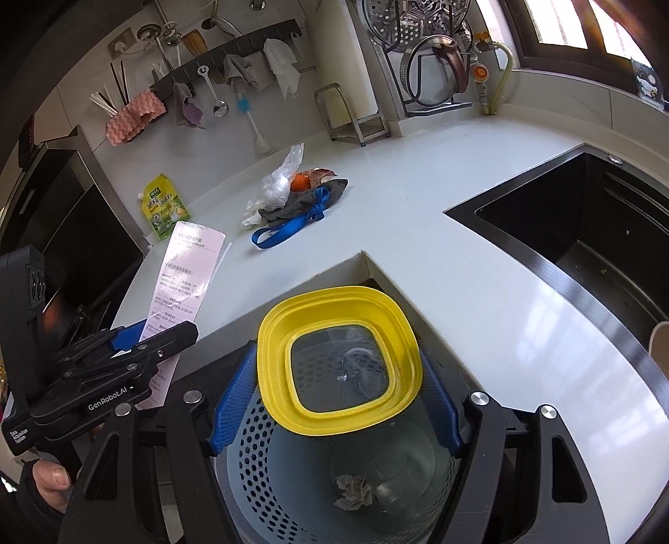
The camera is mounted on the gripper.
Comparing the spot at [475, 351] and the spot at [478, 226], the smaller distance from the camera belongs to the spot at [475, 351].
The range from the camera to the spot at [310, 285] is 24.8 cm.
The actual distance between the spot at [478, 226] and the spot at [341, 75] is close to 47.1 cm.
